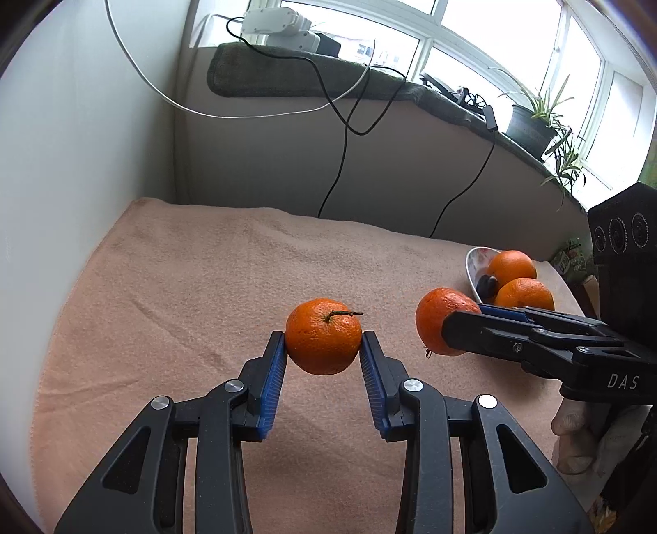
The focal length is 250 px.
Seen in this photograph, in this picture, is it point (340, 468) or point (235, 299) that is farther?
point (235, 299)

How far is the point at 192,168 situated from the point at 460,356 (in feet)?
1.470

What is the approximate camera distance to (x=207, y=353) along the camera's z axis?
0.150 meters

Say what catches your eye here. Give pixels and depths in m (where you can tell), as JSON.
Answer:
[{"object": "windowsill plant", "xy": [530, 123]}, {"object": "pink blanket", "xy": [246, 279], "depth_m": 0.201}, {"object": "stemmed mandarin", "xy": [323, 336], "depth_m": 0.103}]

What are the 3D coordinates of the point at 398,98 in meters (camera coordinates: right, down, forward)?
(0.111, -0.260, 0.298)

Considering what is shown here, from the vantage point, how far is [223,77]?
9.86 inches

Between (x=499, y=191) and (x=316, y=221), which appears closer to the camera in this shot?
(x=316, y=221)

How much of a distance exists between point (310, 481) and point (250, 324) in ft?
0.379

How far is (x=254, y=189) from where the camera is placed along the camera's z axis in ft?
1.277

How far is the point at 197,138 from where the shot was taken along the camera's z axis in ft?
1.036

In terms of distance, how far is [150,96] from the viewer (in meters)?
0.194

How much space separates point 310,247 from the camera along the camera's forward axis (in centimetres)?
24.4

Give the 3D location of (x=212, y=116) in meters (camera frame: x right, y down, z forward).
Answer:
(-0.164, -0.230, 0.293)

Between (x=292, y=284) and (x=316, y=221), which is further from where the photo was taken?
(x=316, y=221)

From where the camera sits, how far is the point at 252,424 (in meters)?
0.065

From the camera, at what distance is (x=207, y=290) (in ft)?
0.600

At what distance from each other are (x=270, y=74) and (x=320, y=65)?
69 millimetres

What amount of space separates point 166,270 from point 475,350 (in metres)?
0.223
